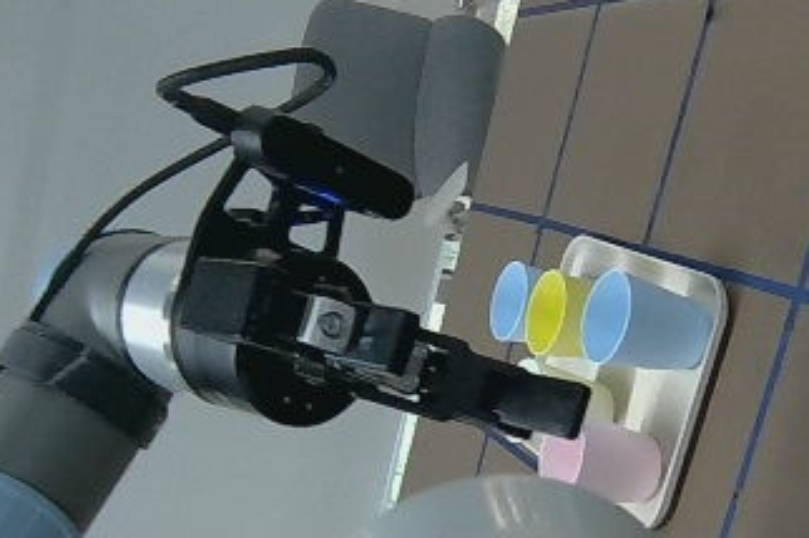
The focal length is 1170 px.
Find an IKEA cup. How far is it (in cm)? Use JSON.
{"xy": [508, 305], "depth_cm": 112.9}
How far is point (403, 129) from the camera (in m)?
2.29
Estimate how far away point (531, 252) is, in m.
1.30
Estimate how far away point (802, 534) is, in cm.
79.9
